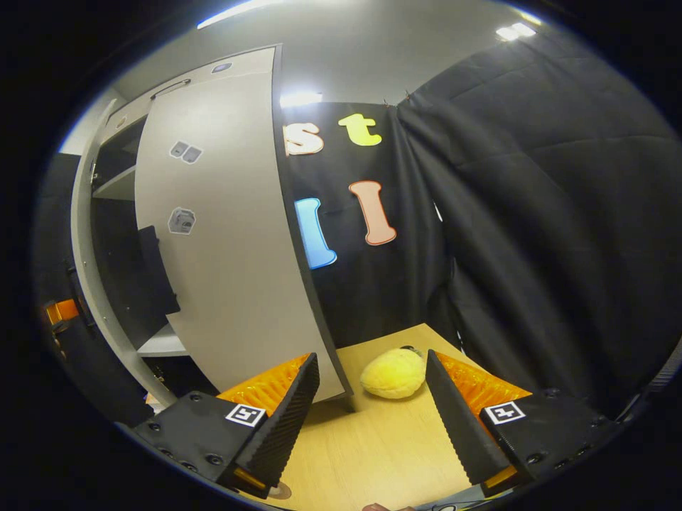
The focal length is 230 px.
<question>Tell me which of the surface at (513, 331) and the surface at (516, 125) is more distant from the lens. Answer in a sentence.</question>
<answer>I'd go with the surface at (513, 331).</answer>
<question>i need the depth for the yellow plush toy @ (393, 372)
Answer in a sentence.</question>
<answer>It's about 527 mm away.</answer>
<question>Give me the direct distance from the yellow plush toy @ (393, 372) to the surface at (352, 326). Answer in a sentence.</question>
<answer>That's roughly 371 mm.</answer>
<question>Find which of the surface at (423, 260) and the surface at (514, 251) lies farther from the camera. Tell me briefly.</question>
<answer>Probably the surface at (423, 260).</answer>
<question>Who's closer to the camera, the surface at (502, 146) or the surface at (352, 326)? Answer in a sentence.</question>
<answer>The closer one is the surface at (502, 146).</answer>
